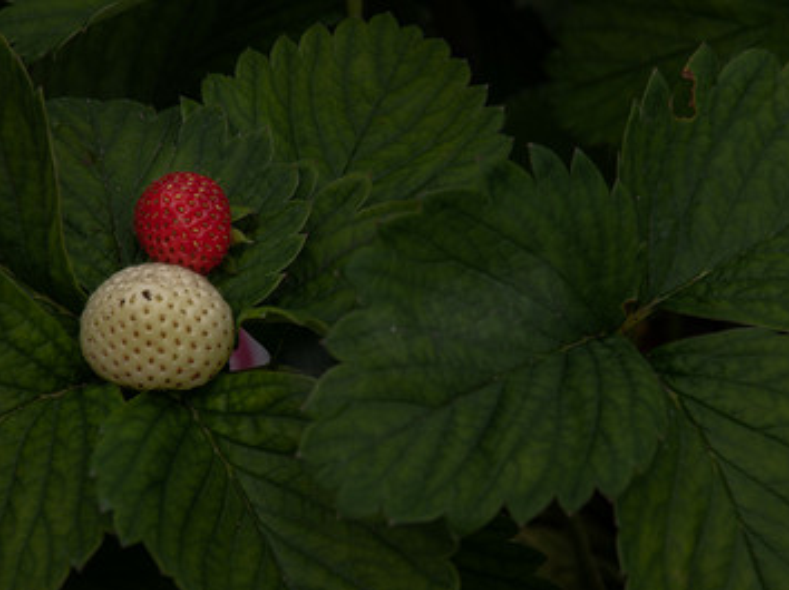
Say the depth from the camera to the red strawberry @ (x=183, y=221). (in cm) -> 30.3
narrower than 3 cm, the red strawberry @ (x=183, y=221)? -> Yes.
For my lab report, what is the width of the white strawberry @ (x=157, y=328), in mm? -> 25
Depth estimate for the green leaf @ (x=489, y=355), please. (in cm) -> 30.4
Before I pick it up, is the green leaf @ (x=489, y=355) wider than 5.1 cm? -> Yes.
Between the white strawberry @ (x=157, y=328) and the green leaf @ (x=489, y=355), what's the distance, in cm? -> 5.6
